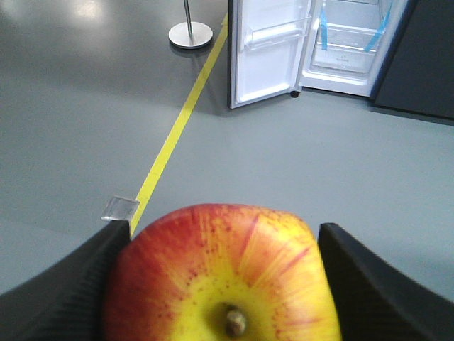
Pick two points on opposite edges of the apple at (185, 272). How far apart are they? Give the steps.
True size: about 5.9 cm
Opposite edges: (111, 272), (324, 272)
Apparent size = 324 - 111 = 213 px
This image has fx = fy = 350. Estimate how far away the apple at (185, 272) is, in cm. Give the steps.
Distance from the camera = focal length * true size / apparent size = 350 * 5.9 / 213 = 9.7 cm
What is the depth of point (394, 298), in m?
0.076
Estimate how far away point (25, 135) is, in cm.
168.6
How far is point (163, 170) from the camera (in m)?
1.534
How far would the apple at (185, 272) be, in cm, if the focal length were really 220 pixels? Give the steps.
Distance from the camera = focal length * true size / apparent size = 220 * 5.9 / 213 = 6.1 cm
